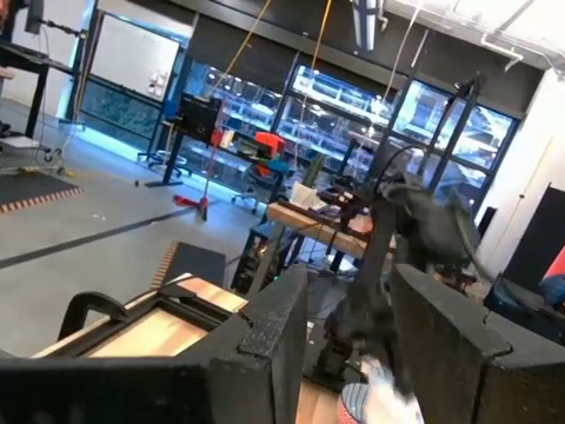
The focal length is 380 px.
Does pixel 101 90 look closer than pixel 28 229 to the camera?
No

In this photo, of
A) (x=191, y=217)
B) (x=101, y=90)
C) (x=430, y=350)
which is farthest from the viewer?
(x=101, y=90)

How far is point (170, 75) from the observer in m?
5.078

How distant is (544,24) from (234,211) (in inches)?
162.68

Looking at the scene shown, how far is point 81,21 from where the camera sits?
4.991 meters

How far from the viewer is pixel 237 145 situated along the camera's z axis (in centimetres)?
479.7

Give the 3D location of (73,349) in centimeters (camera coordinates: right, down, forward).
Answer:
(-30.6, 20.3, 58.4)

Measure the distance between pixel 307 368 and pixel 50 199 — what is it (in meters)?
3.281

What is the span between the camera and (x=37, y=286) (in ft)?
7.053

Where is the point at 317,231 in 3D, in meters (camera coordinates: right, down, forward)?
(0.195, 0.107, 2.089)

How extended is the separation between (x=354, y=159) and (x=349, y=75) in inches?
44.12

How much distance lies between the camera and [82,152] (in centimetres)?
513.6

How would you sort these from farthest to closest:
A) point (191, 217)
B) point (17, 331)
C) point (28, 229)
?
point (191, 217) > point (28, 229) > point (17, 331)

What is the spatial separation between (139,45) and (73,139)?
61.59 inches

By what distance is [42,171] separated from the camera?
3918 millimetres

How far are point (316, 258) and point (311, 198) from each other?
4.336 feet

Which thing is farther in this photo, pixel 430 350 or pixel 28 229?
pixel 28 229

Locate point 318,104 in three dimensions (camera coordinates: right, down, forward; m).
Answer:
(0.474, -1.390, 4.914)

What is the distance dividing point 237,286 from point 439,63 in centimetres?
387.4

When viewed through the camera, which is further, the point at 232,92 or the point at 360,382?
the point at 232,92

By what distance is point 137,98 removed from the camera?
203.59 inches

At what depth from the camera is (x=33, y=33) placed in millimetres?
3674

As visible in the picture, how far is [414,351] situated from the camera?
0.086 m
